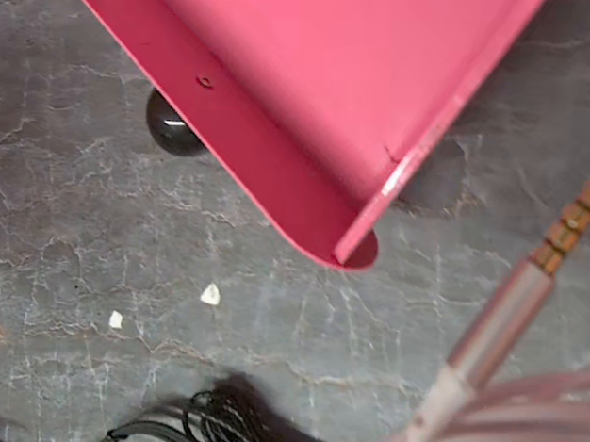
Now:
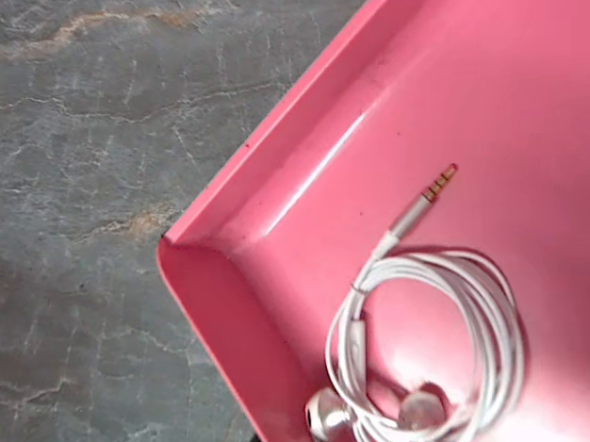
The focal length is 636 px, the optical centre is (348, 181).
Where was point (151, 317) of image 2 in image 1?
[86, 51]
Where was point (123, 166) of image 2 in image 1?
out of view
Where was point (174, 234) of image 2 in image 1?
out of view
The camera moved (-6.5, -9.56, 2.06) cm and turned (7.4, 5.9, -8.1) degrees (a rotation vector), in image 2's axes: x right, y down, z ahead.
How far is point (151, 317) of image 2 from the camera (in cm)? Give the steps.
Same point in image 1: (86, 51)
Lens distortion: small, but non-square pixels can throw off triangulation
Estimated depth ≈ 28.2 cm
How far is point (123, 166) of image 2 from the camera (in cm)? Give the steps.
Same point in image 1: out of view, so can't triangulate
Estimated depth ≈ 30.5 cm
